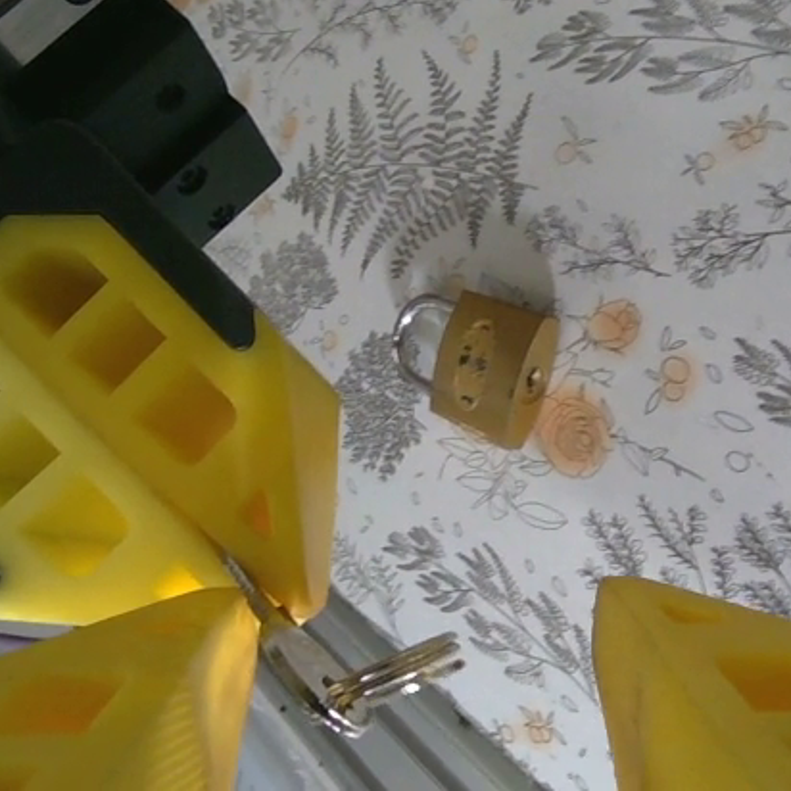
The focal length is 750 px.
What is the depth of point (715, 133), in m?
0.227
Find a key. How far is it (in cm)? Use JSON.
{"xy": [277, 636], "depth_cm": 9.4}
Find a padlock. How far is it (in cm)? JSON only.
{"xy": [488, 369], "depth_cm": 25.8}
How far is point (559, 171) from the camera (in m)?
0.267
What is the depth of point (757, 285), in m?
0.213
